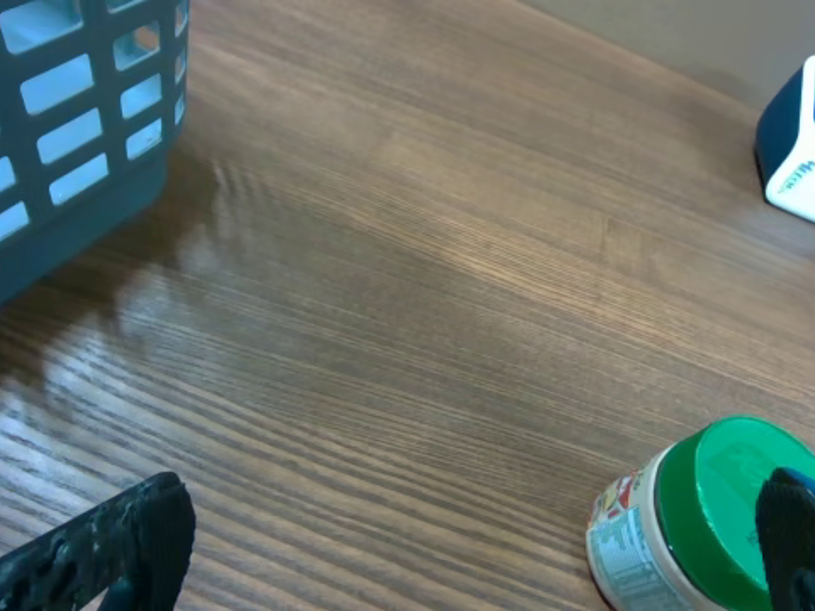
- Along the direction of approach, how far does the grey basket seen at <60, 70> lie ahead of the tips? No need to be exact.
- I'd say 12 centimetres.
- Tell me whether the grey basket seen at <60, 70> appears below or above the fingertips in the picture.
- The grey basket seen at <60, 70> appears above the fingertips in the picture.
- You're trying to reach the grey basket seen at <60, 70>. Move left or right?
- I'd say left.
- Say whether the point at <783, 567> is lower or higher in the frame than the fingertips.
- The point at <783, 567> is lower in the frame.
